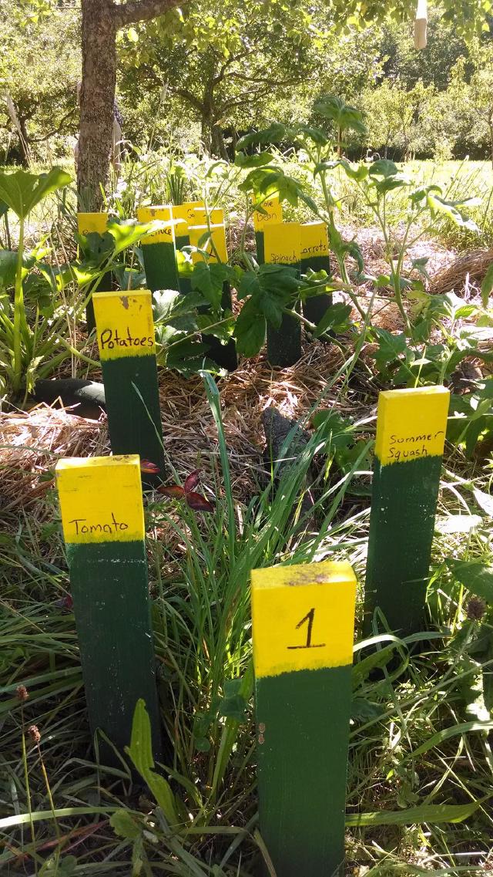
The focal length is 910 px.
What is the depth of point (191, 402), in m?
1.912
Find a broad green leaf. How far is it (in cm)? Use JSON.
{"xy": [141, 740], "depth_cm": 92.4}
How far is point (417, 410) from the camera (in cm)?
114.0
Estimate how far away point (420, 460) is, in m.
1.171
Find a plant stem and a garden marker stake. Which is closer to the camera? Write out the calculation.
Plant stem: at (18, 312), depth ≈ 175.4 cm
Garden marker stake: at (110, 592), depth ≈ 102.0 cm
Comparison: 102.0 < 175.4
Closer to the camera: garden marker stake
